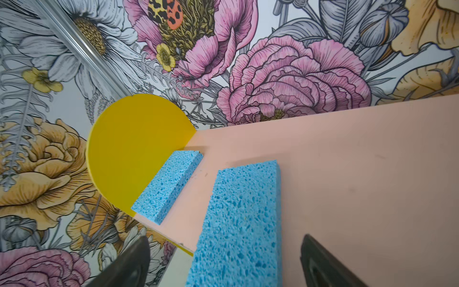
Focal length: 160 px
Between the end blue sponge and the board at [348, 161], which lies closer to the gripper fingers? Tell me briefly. the board
